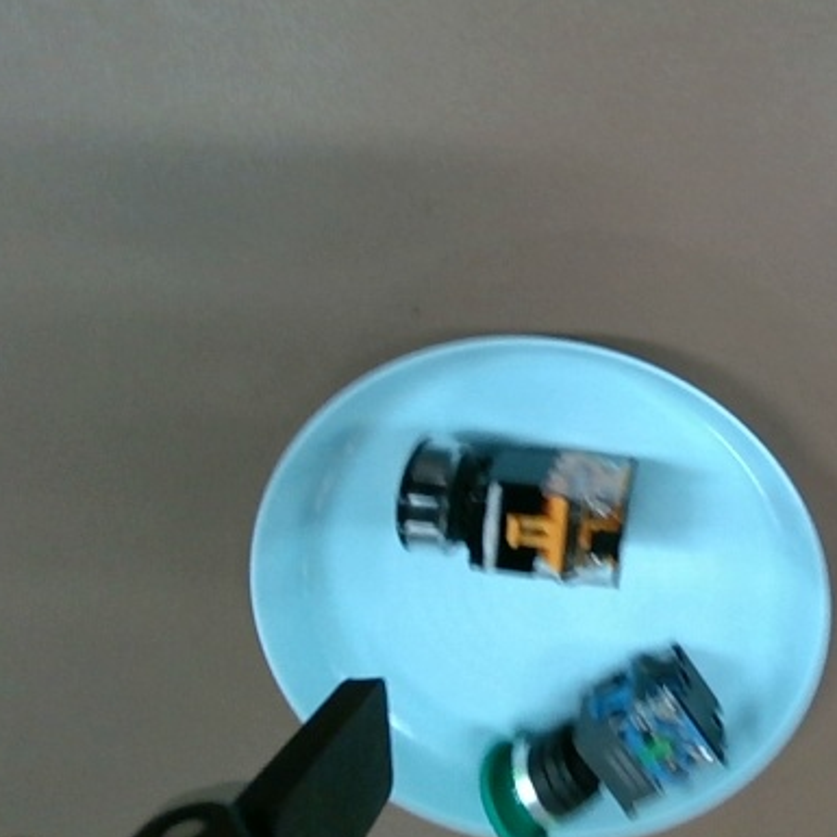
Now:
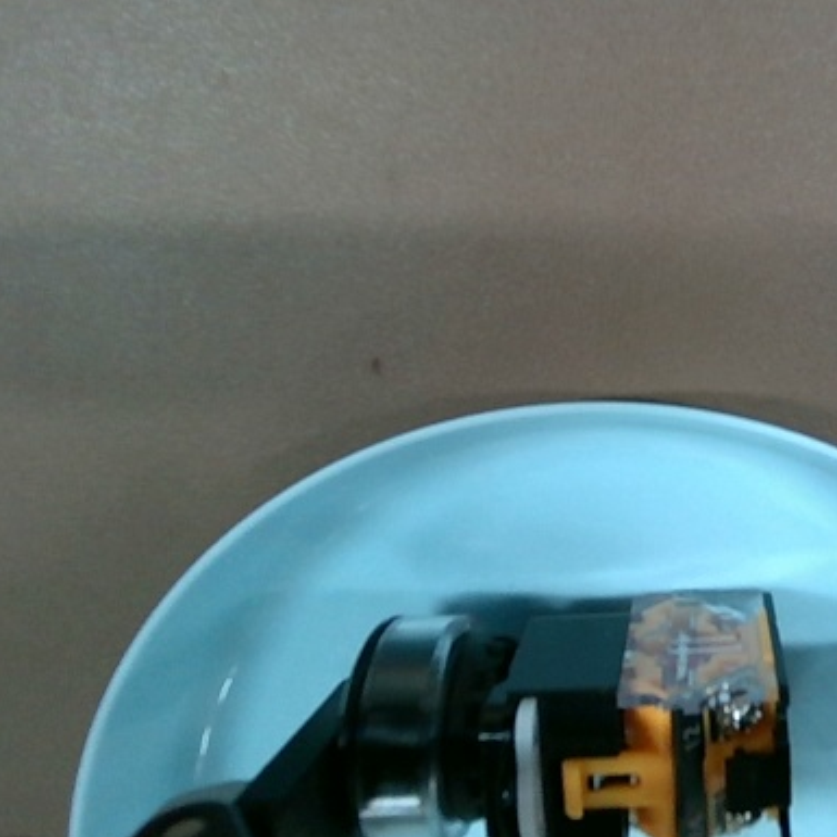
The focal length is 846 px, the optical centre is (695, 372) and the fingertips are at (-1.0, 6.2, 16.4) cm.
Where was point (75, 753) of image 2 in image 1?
[254, 504]
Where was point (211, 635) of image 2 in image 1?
[330, 445]
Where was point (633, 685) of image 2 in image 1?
[551, 487]
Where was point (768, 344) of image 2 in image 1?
[646, 312]
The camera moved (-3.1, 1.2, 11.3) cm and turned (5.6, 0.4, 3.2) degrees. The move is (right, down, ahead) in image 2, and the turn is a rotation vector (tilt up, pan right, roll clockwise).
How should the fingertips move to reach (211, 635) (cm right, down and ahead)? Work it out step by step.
Match in image 1: (330, 445)
Lens distortion: small
With the camera's turn undone = (330, 445) rotated by (-5.6, -0.4, -3.2) degrees = (325, 551)
Shift in x = 325 - 211 = 114 px
Pixels from centre = 325 - 695 = -370 px
Depth = (focal length * move right - pixels from centre * move ahead) / shift = (846 * (-3.1) - (-370) * 11.3) / 114 = (-2622.6 - (-4181)) / 114 = 1558.4 / 114 = 13.7 cm
Right of the camera = (x - centre x) * depth / focal length = (211 - 695) * 13.7 / 846 = -7.8 cm
Down from the camera = (y - centre y) * depth / focal length = (635 - 372) * 13.7 / 846 = 4.3 cm
From the fingertips = (right, down, depth) - fingertips = (-7.8, 4.3, 13.7) - (-1.0, 6.2, 16.4) = (-6.8, -1.9, -2.7) cm
If I closed now, would that point be between the fingertips? no
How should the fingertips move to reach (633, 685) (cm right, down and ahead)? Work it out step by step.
Match in image 1: (551, 487)
Lens distortion: small
With the camera's turn undone = (551, 487) rotated by (-5.6, -0.4, -3.2) degrees = (551, 581)
Shift in y = 581 - 685 = -104 px
Pixels from centre = 581 - 372 = 209 px
Depth = (focal length * move down - pixels from centre * move ahead) / shift = (846 * 1.2 - 209 * 11.3) / (-104) = (1015.2 - 2361.7) / (-104) = -1346.5 / (-104) = 12.9 cm
Right of the camera = (x - centre x) * depth / focal length = (633 - 695) * 12.9 / 846 = -0.9 cm
Down from the camera = (y - centre y) * depth / focal length = (685 - 372) * 12.9 / 846 = 4.8 cm
From the fingertips = (right, down, depth) - fingertips = (-0.9, 4.8, 12.9) - (-1.0, 6.2, 16.4) = (0.1, -1.4, -3.5) cm
If I closed now, would that point be between the fingertips? maybe
